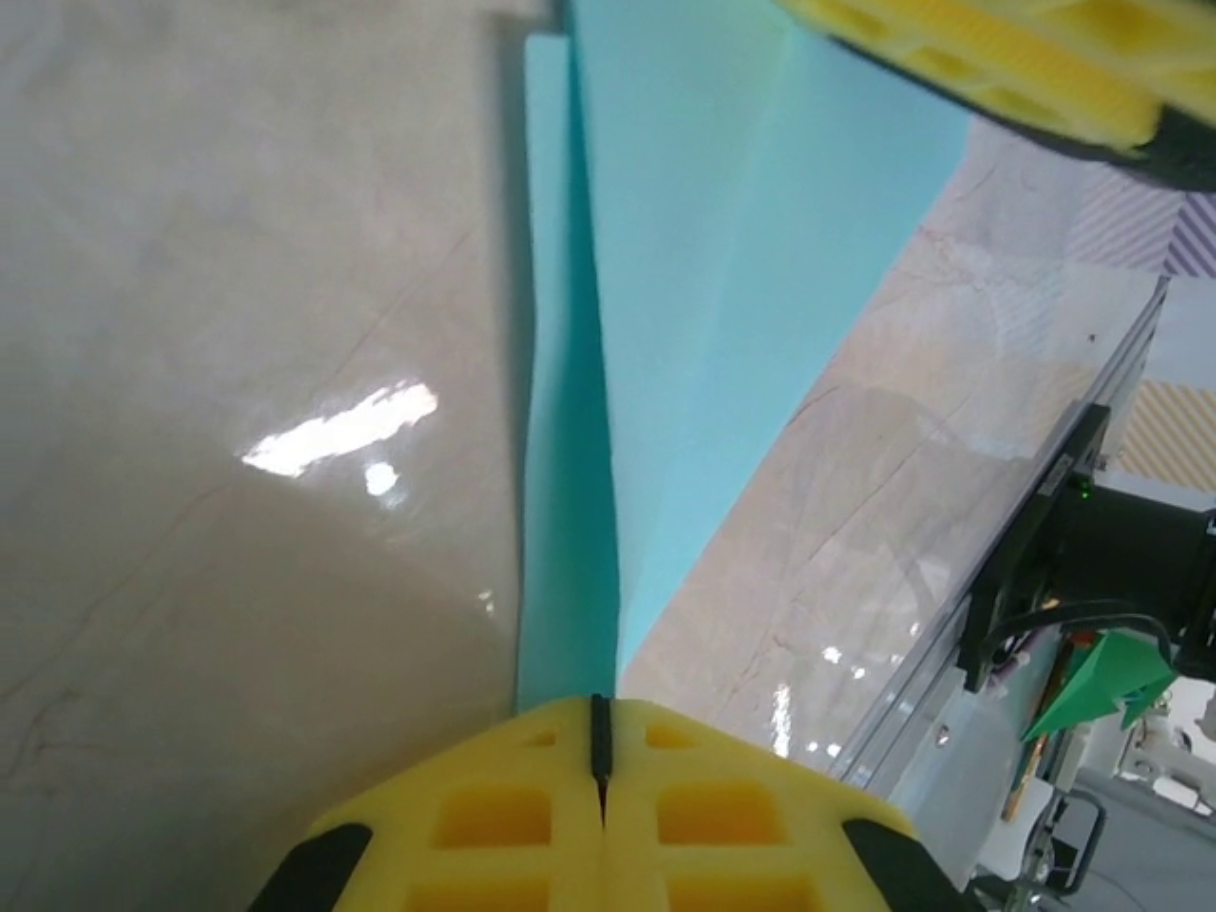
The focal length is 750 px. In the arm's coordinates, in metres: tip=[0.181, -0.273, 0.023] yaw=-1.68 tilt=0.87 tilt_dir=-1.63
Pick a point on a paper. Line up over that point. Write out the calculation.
Paper: pixel (722, 284)
Going straight down, the gripper lands at: (547, 705)
Gap right in the picture ≈ 0.035 m
Gap up in the picture ≈ 0.051 m
Picture right, in the arm's axes = (cos(yaw), sin(yaw)) = (cos(-1.68), sin(-1.68)) = (-0.109, -0.994)
Picture up, in the arm's axes = (-sin(yaw), cos(yaw)) = (0.994, -0.109)
Move = gap right * picture right + gap up * picture up = 0.035 * (-0.109, -0.994) + 0.051 * (0.994, -0.109) = (0.047, -0.040) m
Goal = tip + move = (0.181, -0.273) + (0.047, -0.040) = (0.228, -0.313) m
Length of the move = sqrt(0.047^2 + (-0.040)^2) = 0.062 m
Already lined up (within 0.02 m)? 0.062 >= 0.02, so no
